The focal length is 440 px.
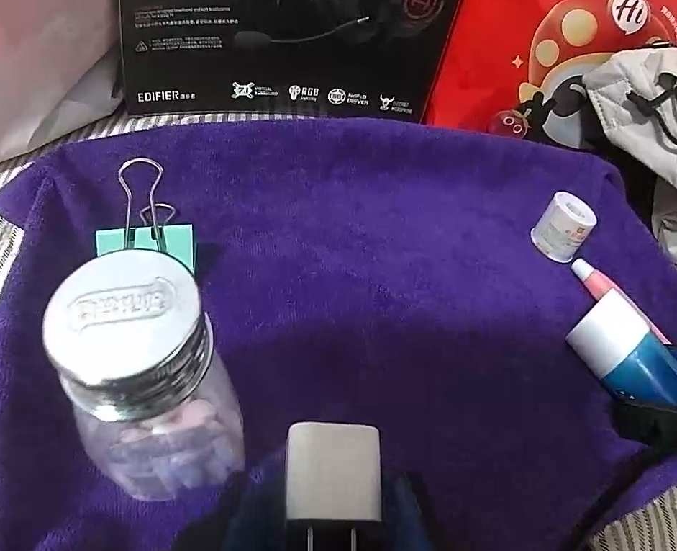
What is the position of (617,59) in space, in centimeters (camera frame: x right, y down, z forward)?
(17.8, -15.2, 22.2)

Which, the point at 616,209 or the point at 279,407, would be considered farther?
the point at 616,209

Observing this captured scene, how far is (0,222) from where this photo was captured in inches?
7.77

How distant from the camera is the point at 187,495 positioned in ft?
0.375

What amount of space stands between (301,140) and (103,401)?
0.587 feet

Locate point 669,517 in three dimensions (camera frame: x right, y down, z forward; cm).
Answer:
(16.1, 10.2, 14.2)

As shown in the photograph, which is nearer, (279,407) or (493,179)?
(279,407)

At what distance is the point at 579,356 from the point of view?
18.6cm

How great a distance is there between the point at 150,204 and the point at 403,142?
13.6 centimetres

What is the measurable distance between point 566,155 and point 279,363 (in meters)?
0.237

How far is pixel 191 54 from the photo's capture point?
25.1 centimetres

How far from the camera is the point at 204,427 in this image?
0.089 metres

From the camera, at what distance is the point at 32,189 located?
0.164 meters

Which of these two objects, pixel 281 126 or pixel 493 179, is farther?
pixel 493 179

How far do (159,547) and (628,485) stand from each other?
183 millimetres

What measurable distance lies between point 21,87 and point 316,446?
0.253m

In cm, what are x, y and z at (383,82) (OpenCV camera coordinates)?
(3.1, -13.6, 28.8)

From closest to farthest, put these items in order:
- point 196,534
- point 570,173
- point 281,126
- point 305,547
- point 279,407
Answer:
1. point 196,534
2. point 305,547
3. point 279,407
4. point 281,126
5. point 570,173

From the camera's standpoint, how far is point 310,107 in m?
0.296

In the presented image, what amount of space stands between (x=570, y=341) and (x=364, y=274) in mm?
102

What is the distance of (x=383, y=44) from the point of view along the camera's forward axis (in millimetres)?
265

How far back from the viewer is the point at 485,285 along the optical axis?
20.8cm

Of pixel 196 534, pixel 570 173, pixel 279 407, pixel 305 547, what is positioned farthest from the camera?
pixel 570 173
